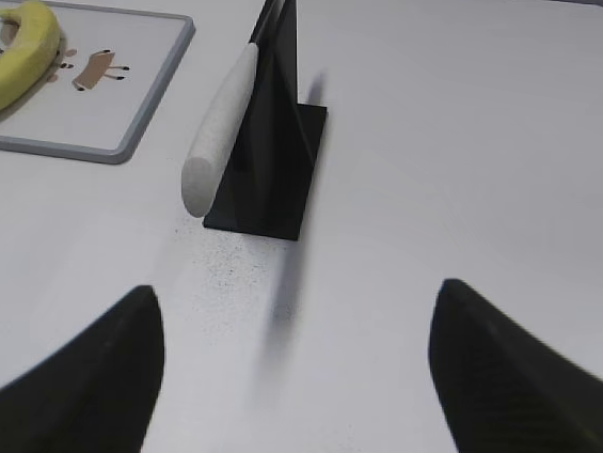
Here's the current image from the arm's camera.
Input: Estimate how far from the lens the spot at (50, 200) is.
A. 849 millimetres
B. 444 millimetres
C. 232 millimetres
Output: B
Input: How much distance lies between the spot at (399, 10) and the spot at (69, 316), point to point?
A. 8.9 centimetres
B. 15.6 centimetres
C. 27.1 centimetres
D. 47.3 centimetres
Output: D
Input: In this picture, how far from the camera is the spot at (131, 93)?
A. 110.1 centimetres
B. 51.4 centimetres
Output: B
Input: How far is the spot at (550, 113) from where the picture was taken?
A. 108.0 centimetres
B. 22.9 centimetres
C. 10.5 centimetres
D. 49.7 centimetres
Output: D
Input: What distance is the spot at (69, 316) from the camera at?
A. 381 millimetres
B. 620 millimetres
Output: A
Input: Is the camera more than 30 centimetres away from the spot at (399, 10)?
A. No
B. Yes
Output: B
